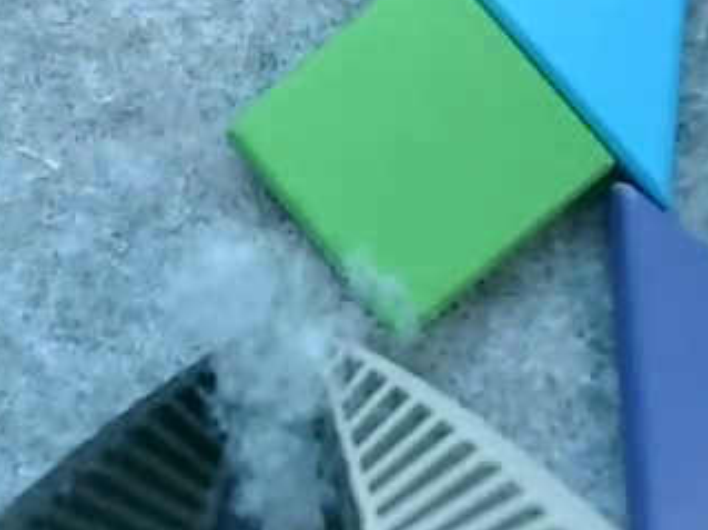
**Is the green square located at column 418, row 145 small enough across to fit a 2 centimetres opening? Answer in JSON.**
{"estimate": false}

